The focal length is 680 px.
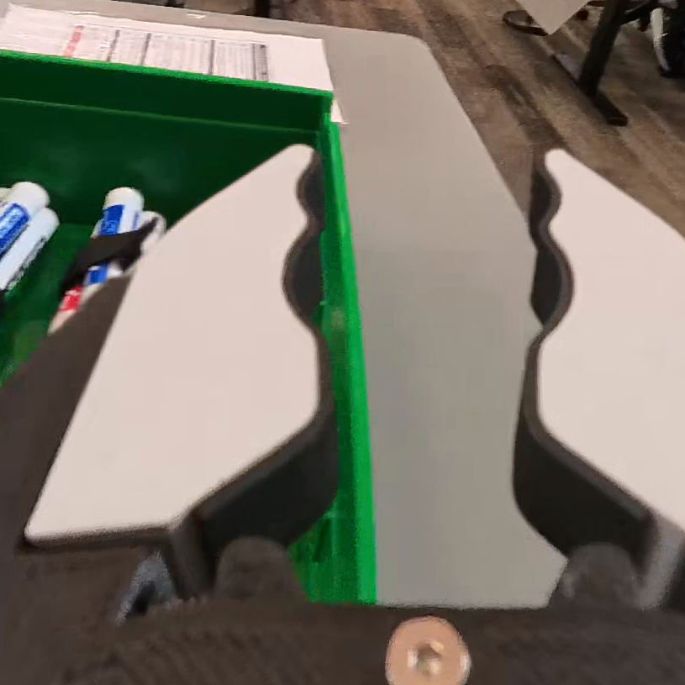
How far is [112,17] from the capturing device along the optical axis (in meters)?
0.628

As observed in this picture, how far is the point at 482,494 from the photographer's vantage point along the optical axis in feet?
1.074

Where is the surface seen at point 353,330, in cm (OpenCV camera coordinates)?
(0.6, -0.8, 24.1)

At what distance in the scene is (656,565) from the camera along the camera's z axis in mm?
68

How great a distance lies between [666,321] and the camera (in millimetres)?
84

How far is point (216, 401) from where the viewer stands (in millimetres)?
81

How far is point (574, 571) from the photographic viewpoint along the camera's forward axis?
0.209ft

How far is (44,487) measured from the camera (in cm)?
7.5

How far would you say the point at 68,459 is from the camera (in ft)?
0.253

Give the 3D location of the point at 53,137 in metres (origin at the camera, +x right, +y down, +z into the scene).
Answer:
(-0.154, -0.116, 0.375)

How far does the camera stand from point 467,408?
14.17 inches
